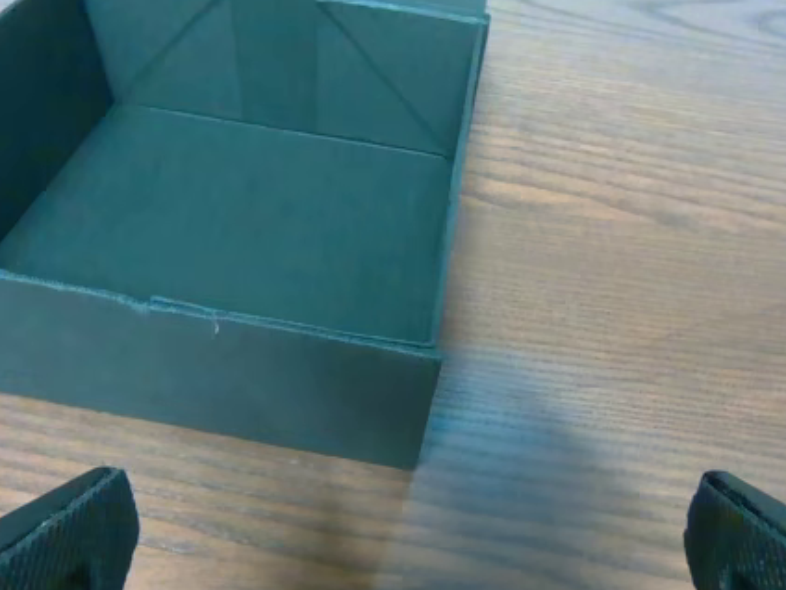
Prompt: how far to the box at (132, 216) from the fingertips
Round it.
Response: 9 inches

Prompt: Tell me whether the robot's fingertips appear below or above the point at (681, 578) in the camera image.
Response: above

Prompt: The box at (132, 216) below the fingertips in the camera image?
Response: no

